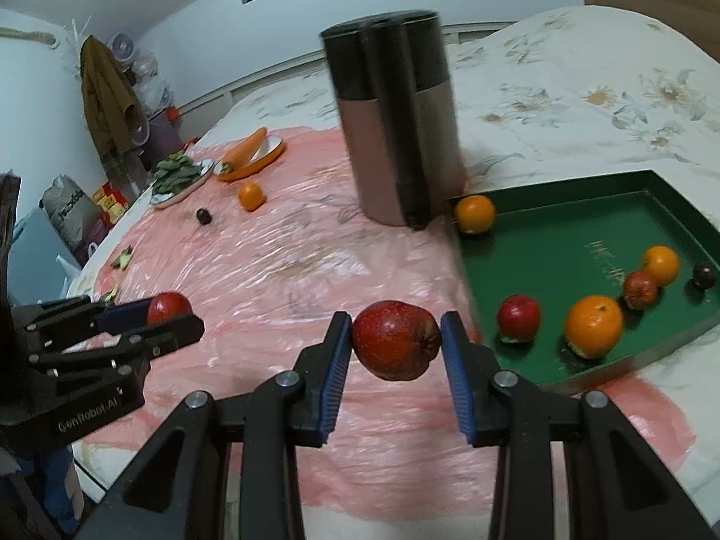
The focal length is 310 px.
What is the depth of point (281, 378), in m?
0.076
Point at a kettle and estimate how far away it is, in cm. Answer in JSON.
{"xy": [389, 69], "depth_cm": 20.7}
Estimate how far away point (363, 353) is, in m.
0.106
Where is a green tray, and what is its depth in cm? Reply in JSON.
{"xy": [560, 242], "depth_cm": 28.0}
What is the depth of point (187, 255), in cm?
39.0
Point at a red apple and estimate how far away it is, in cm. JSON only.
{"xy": [397, 338], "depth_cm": 10.1}
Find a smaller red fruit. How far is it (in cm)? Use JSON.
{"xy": [641, 293], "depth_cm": 18.5}
